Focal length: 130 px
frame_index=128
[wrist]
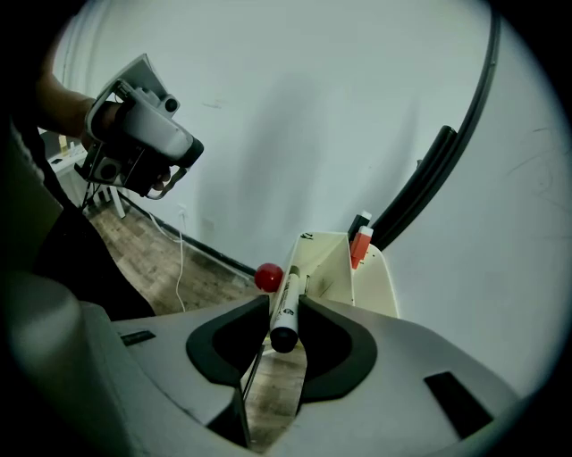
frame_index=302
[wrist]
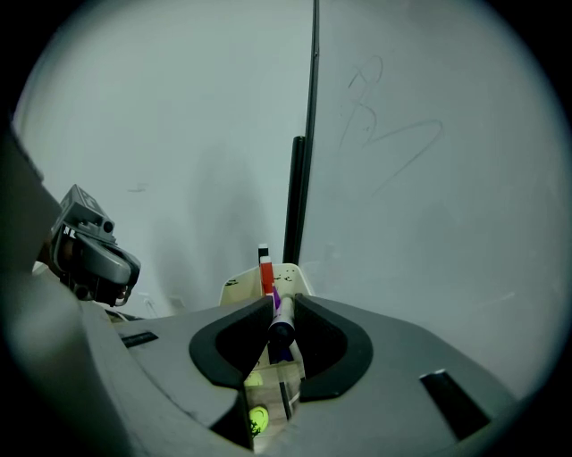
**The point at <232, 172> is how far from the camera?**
492 millimetres

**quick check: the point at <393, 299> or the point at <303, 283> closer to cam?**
the point at <393, 299>

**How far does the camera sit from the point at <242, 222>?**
566 millimetres

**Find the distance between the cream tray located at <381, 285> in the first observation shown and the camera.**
121 millimetres

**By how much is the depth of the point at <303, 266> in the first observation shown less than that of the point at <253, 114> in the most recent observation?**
257 millimetres

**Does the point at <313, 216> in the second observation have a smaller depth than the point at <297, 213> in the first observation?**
yes

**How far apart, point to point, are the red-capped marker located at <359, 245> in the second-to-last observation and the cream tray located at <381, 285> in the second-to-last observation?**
53 millimetres

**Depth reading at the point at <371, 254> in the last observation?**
63 millimetres

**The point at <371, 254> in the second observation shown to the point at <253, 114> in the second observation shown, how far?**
622 millimetres

